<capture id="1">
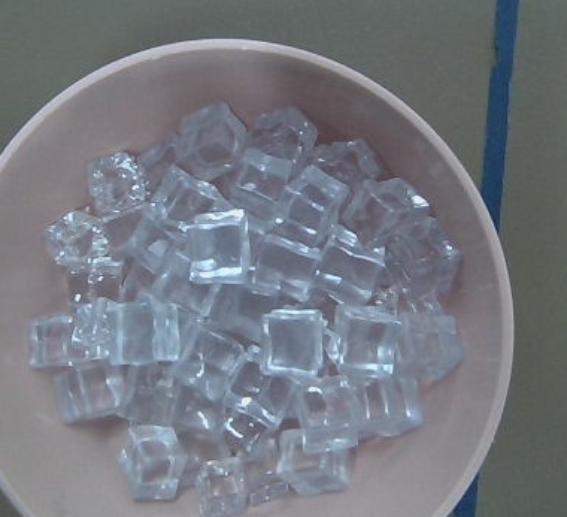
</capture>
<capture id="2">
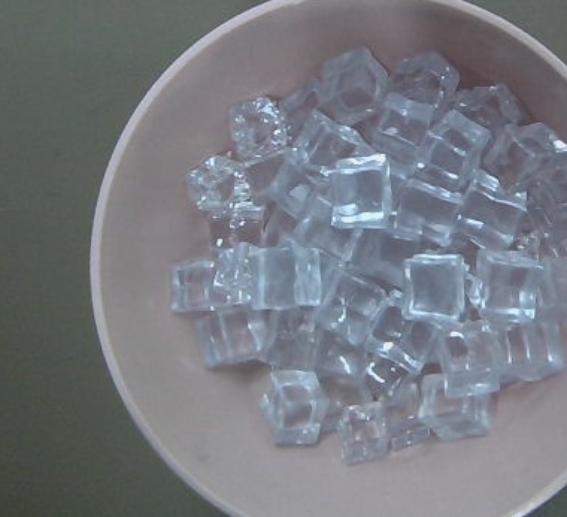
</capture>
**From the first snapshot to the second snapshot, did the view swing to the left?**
yes

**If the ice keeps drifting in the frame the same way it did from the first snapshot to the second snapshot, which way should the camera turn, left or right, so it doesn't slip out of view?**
right

